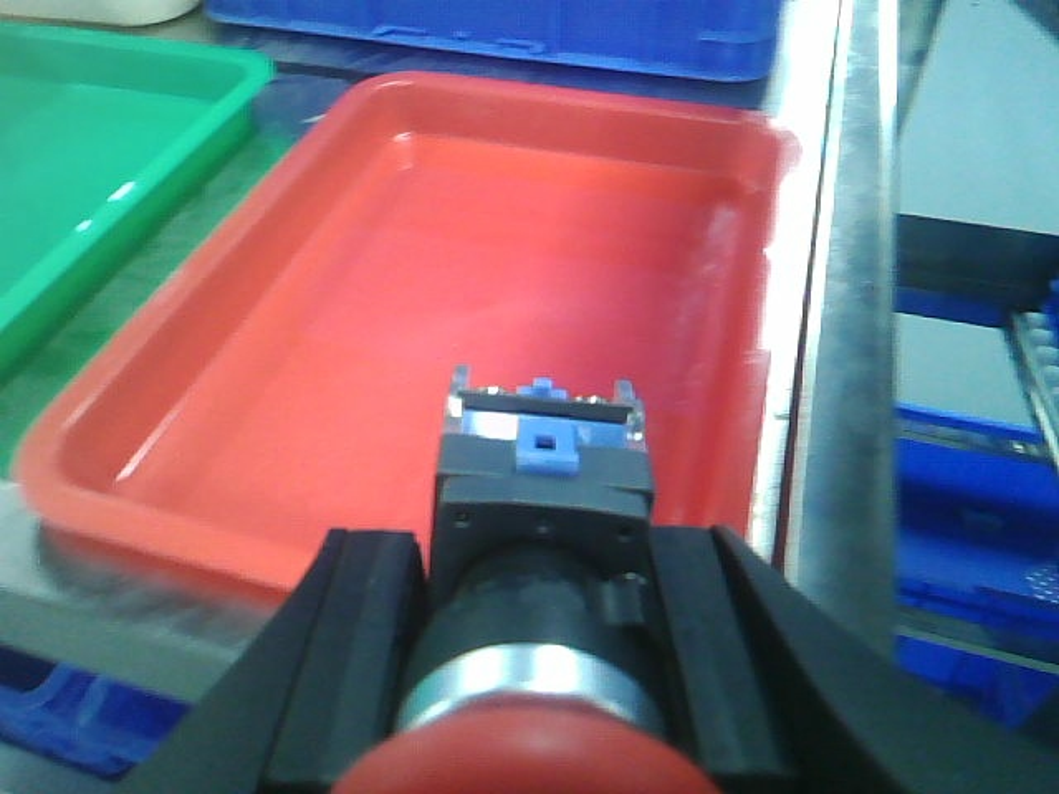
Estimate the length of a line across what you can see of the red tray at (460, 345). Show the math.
Physical span ≈ 26.5 cm
Endpoints: (138, 314), (765, 375)
Span in pixels = sqrt((765 - 138)^2 + (375 - 314)^2) = 630 px
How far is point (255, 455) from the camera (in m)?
0.337
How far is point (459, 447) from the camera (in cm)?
10.9
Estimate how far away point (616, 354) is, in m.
0.375
